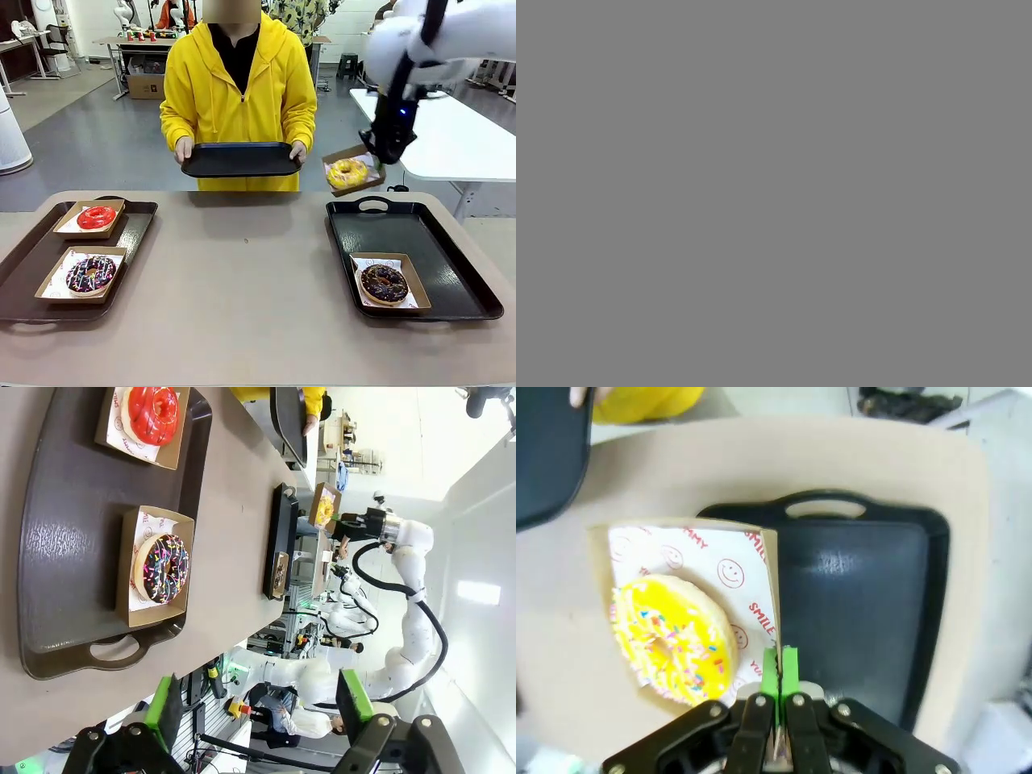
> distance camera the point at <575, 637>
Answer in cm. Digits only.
37.5
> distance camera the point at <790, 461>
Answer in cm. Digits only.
30.0
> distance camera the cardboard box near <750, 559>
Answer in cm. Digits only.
13.7
